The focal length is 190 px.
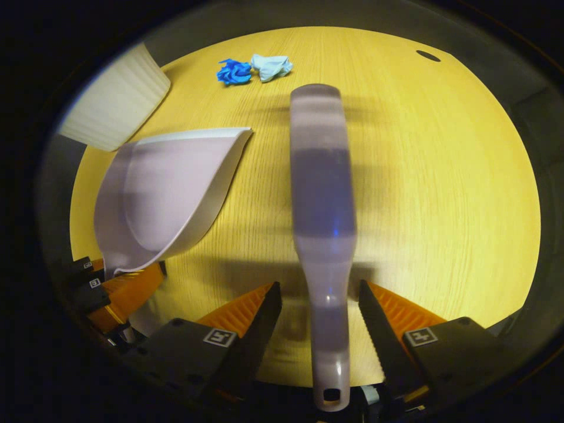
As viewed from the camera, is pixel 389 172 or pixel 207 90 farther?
pixel 207 90

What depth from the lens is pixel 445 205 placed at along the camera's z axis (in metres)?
0.106

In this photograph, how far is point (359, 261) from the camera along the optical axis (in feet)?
0.390

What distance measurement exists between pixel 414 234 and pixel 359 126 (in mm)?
107

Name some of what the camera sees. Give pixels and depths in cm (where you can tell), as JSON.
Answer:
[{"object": "small broom", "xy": [321, 194]}, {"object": "yellow desktop", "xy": [439, 176], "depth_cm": 11.0}, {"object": "blue trash", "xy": [235, 73]}]

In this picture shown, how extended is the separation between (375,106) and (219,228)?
180 mm

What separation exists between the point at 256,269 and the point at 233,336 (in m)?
0.072

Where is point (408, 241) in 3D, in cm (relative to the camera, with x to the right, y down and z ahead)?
(9.0, 2.5, 11.2)

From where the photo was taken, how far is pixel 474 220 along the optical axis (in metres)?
0.096

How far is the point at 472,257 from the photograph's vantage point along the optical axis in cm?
9.3

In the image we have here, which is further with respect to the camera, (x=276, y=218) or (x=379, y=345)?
(x=276, y=218)

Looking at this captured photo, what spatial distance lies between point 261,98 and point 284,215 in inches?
5.28

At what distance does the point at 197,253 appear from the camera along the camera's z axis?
14.7 cm

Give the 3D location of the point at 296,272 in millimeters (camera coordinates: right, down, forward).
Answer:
(10, 50, 128)

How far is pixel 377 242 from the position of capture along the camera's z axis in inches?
4.61

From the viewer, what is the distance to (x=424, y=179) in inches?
4.44

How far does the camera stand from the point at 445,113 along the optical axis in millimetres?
111
